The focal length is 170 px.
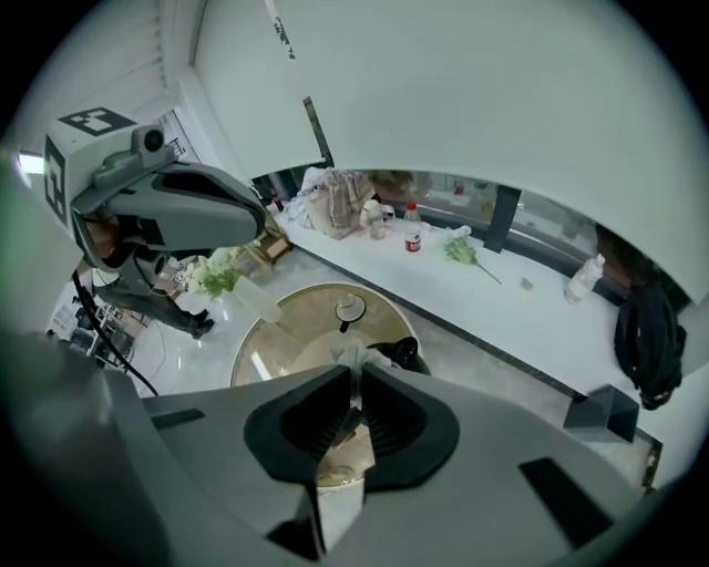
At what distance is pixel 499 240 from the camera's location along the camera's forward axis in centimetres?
54.3

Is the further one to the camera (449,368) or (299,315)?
(449,368)

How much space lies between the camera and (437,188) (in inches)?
36.31

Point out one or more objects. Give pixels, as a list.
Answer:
- white crumpled tea bag (352, 357)

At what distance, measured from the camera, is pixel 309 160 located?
0.867 metres

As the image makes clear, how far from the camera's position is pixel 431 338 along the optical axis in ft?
2.694

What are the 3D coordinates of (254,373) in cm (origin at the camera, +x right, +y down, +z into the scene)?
(-36.4, 33.2, 49.2)

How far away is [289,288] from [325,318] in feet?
2.982

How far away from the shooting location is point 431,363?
746 millimetres

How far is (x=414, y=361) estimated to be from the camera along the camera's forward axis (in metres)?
0.204

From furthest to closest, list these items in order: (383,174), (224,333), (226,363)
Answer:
1. (224,333)
2. (226,363)
3. (383,174)

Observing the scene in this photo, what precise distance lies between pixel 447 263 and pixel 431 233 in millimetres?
203

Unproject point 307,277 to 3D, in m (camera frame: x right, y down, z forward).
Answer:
(-0.432, -0.025, 1.420)

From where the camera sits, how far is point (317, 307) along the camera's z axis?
0.621m

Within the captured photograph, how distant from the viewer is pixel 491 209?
0.716 metres

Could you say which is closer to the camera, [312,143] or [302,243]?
[312,143]

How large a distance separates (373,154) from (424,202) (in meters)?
0.401

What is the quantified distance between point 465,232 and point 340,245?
632 millimetres
